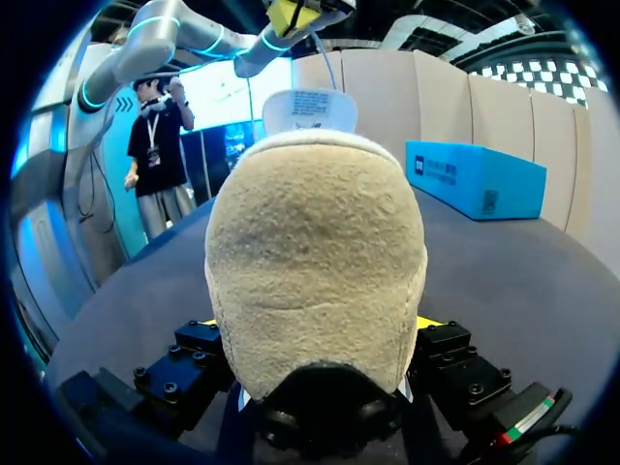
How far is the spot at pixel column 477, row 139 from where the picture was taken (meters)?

1.529 m

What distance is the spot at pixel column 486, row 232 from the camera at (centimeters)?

26.5 cm

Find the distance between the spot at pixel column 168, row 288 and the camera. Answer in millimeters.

181 mm

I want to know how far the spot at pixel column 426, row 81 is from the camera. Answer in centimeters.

124.6 cm

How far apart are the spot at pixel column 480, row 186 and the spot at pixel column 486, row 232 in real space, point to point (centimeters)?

8.7 cm

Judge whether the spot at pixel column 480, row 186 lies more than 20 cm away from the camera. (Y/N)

Y

